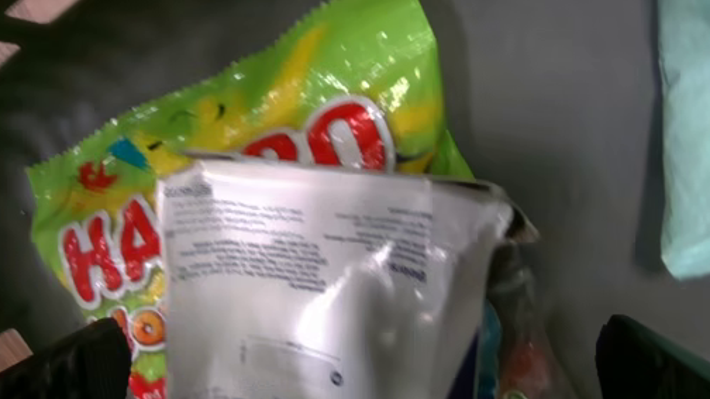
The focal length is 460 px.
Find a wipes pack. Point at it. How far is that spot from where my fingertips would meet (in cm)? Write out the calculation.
Where the fingertips would meet: pixel (361, 343), depth: about 9.5 cm
Wipes pack: pixel (328, 260), depth: about 10.2 cm
Ahead = object depth - fingertip depth = 10.2 - 9.5 = 0.7 cm
Right of the fingertips: about -0.7 cm
Down from the fingertips: about -1.6 cm
Distance = sqrt(ahead^2 + right^2 + down^2) = sqrt(0.7^2 + (-0.7)^2 + (-1.6)^2) = 1.9 cm
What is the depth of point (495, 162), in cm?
13.2
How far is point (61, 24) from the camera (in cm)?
12.6
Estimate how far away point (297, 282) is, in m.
0.104
